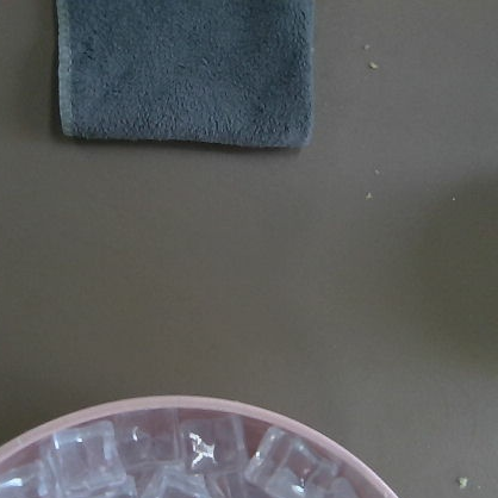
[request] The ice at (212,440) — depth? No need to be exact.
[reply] About 21 centimeters from the camera.
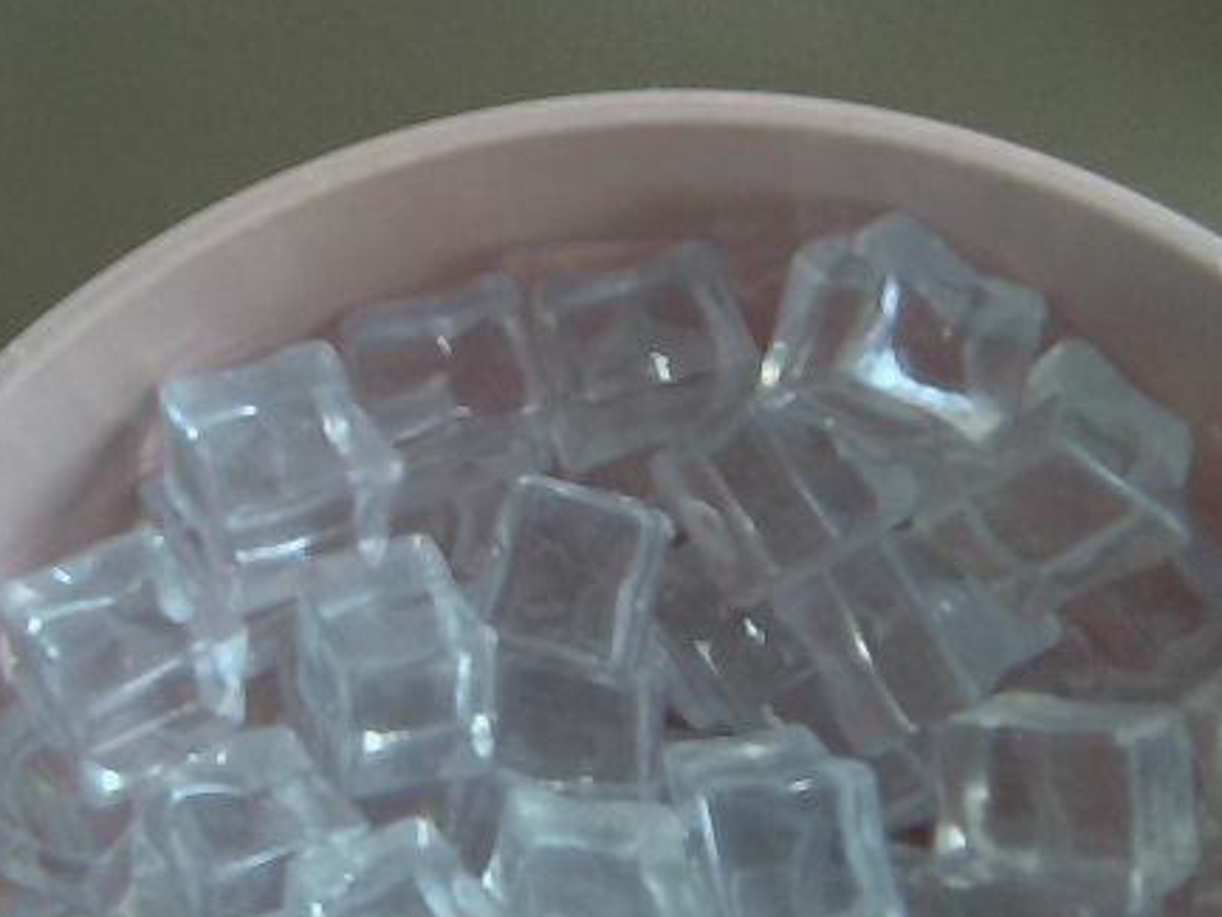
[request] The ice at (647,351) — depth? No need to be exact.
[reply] About 16 centimeters from the camera.
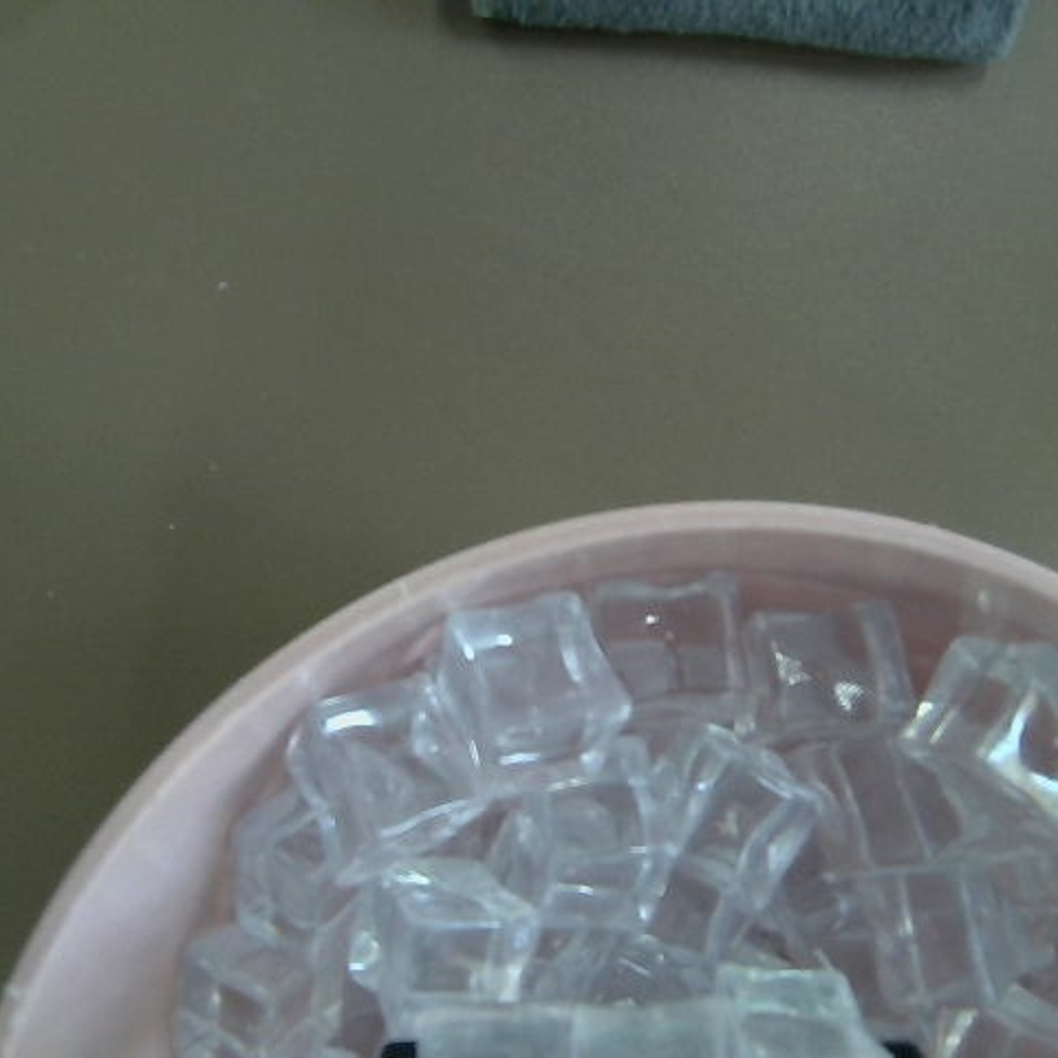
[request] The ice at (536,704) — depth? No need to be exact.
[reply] About 16 centimeters from the camera.
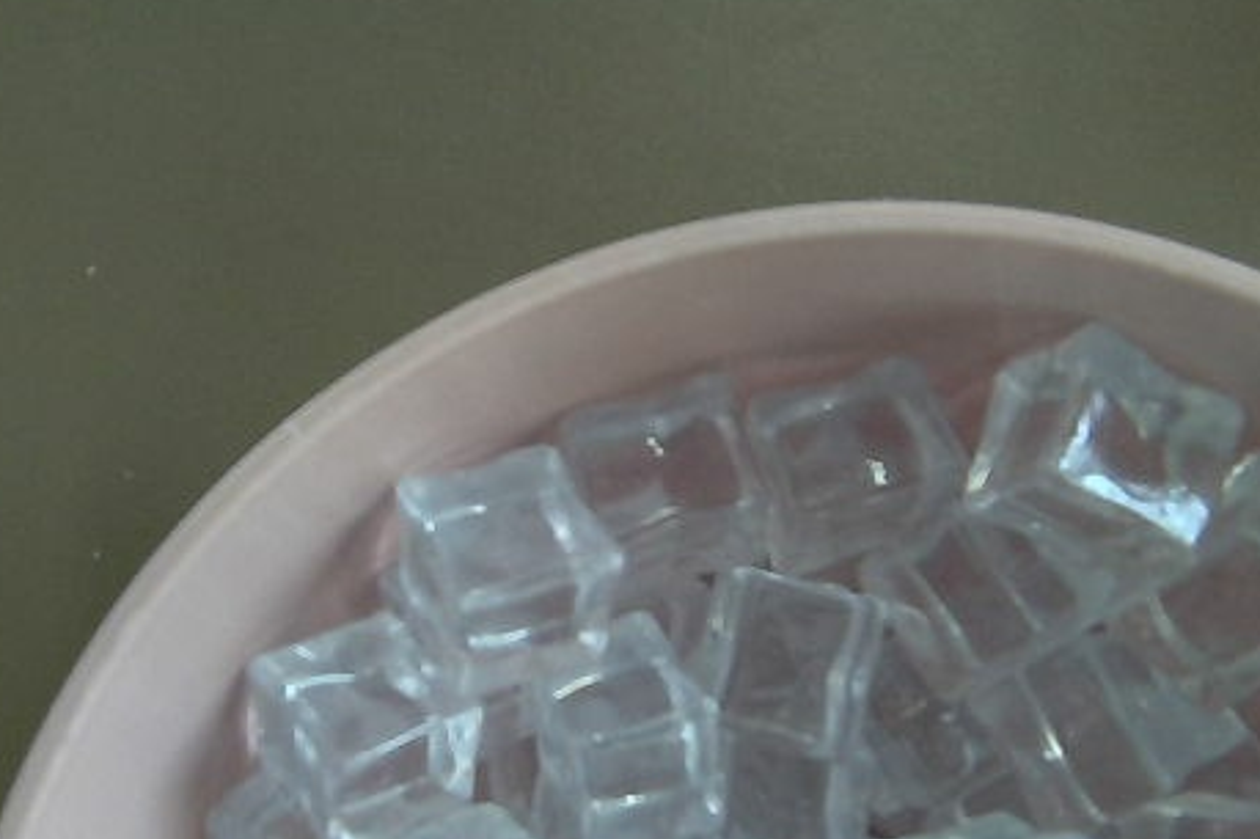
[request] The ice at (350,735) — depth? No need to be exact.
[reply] About 16 centimeters from the camera.
